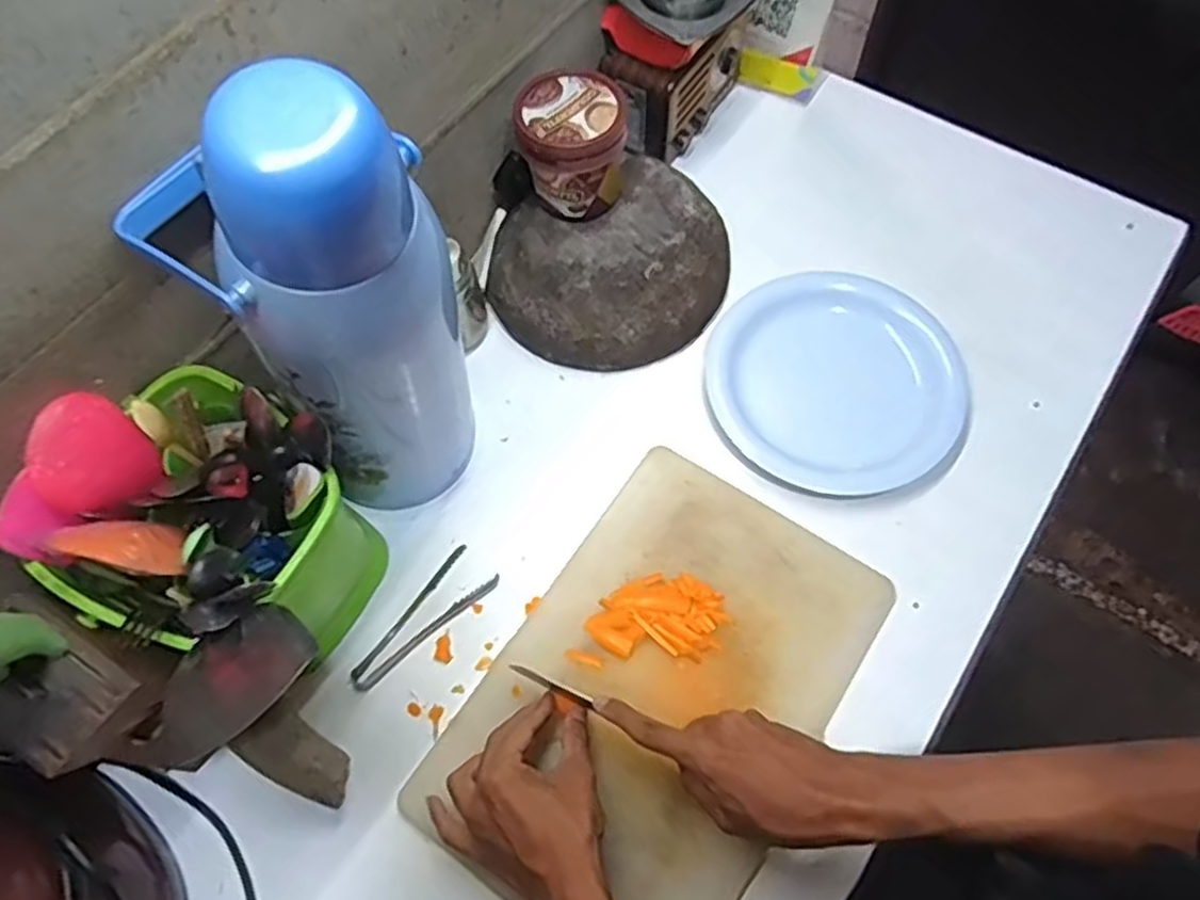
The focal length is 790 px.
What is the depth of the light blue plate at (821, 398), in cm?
69.7
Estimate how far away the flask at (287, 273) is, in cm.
52.3
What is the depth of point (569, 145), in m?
0.65
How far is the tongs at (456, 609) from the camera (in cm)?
62.8
